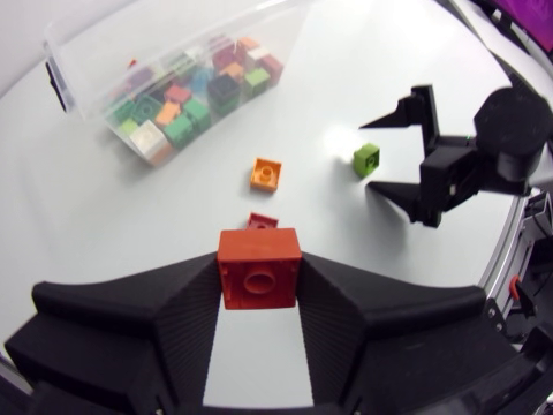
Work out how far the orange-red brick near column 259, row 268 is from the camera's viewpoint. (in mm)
96 millimeters or so.

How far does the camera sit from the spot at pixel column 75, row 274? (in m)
I'd estimate 0.250 meters.

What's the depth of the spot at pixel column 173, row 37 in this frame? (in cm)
Maybe 30.1 centimeters.

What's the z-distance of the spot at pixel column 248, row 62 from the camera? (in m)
Maybe 0.248 meters.

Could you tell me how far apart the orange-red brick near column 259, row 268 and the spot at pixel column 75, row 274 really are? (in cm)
Estimated: 29.7 centimeters.

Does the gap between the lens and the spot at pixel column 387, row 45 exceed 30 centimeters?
Yep.

